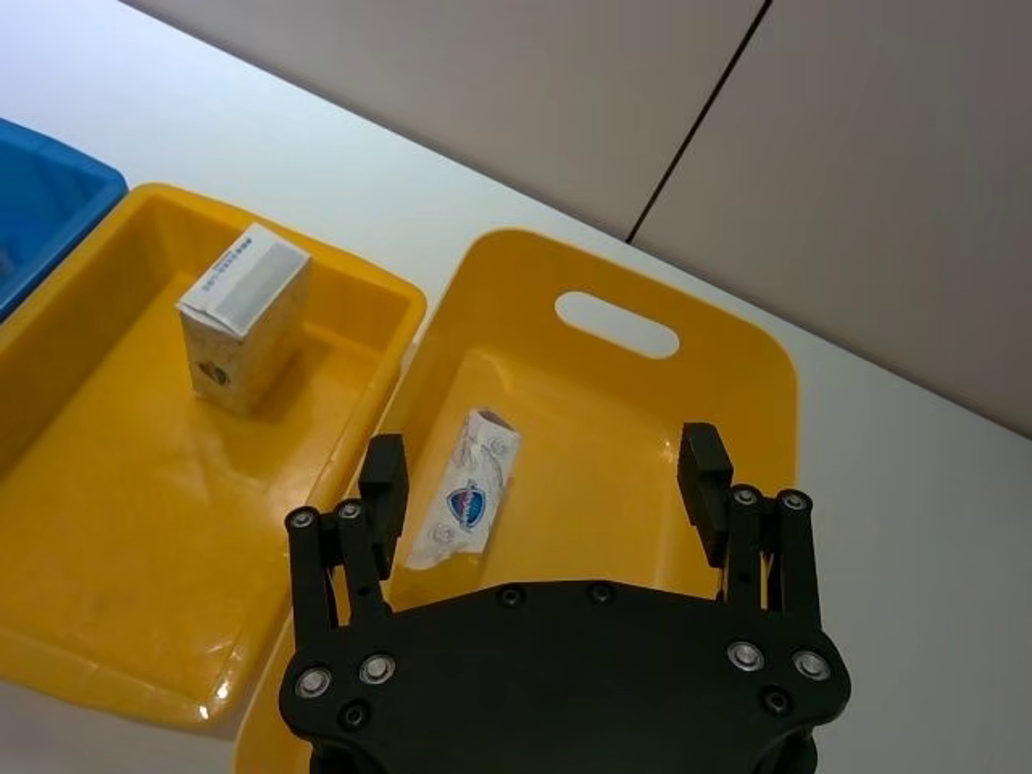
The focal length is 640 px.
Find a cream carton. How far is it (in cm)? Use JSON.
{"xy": [244, 315], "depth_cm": 29.3}
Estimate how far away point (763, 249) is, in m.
0.47
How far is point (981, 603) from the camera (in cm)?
45.3
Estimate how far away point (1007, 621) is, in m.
0.45
